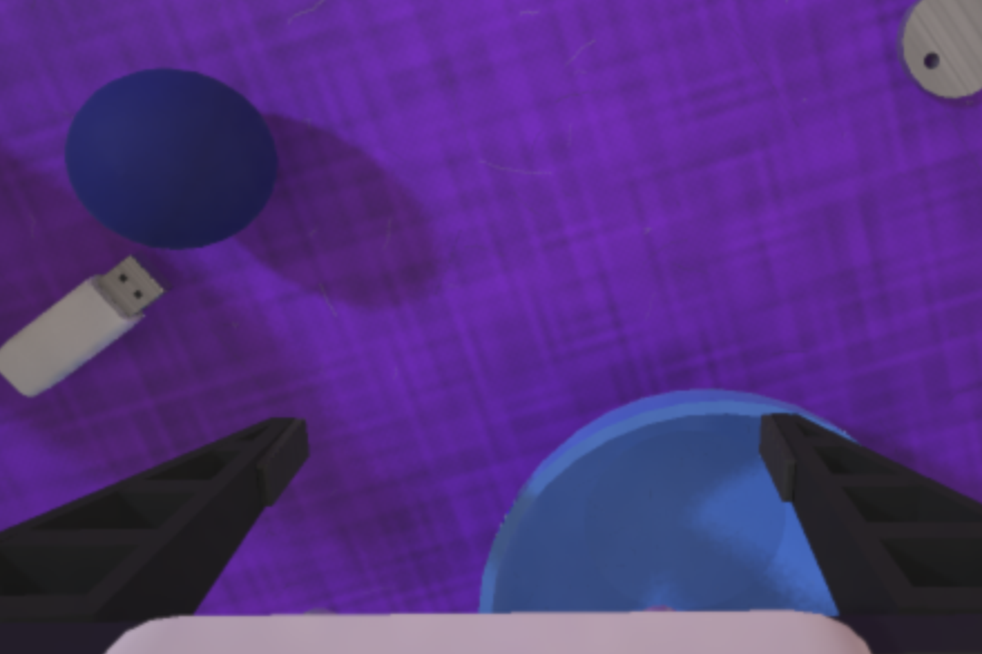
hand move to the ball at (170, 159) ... Left by 7 cm, up by 5 cm, forward by 2 cm
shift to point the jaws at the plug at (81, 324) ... Left by 12 cm, up by 0 cm
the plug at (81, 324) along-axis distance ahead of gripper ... 5 cm
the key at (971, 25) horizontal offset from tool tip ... Right by 10 cm
